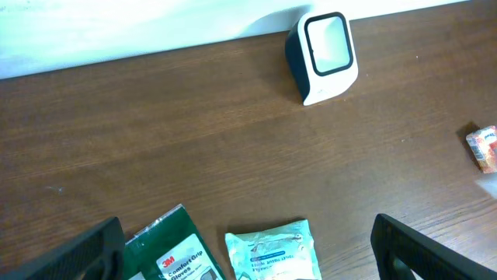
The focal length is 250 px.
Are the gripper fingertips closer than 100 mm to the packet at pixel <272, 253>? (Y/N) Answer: N.
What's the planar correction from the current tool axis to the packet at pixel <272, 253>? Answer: 31 mm to the right; 215 mm down.
